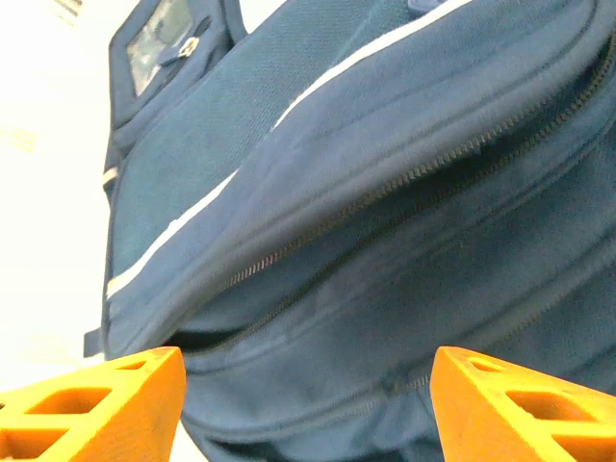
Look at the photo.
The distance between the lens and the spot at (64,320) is 40 centimetres.
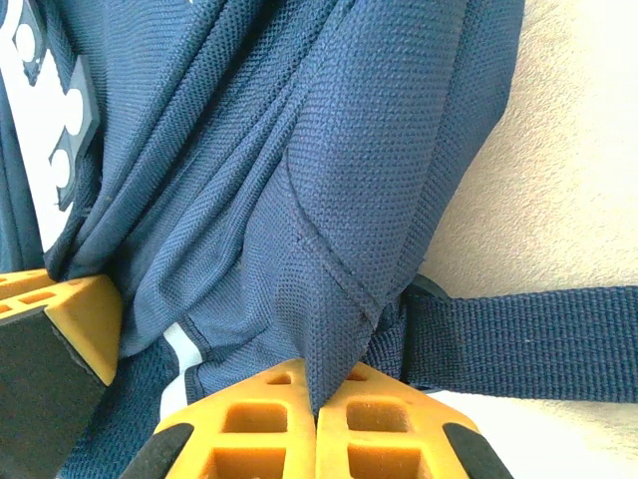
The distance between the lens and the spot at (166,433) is 6 centimetres.
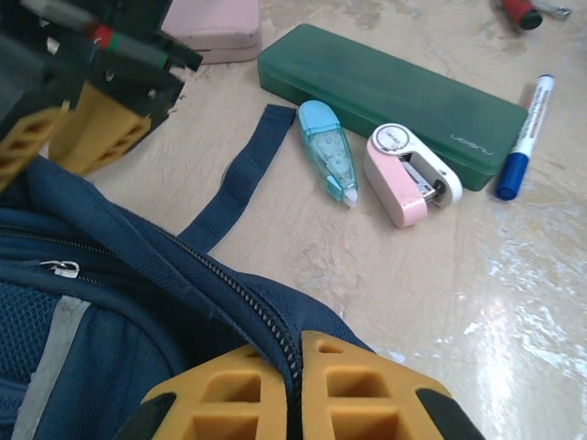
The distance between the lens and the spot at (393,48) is 33 centimetres.
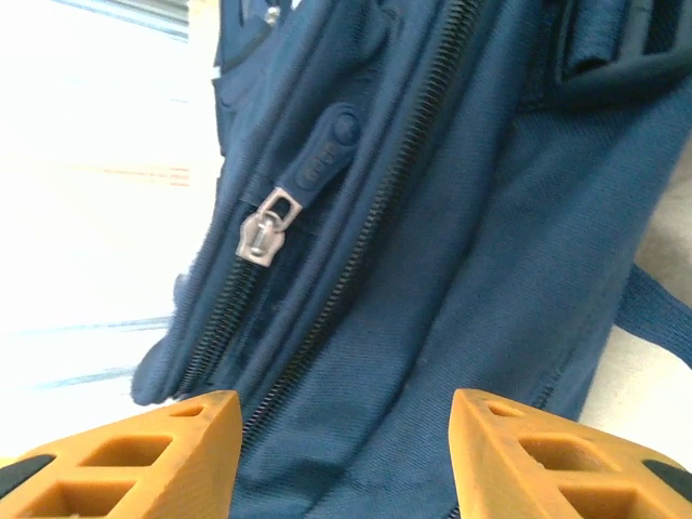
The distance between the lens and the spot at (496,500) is 7 centimetres.
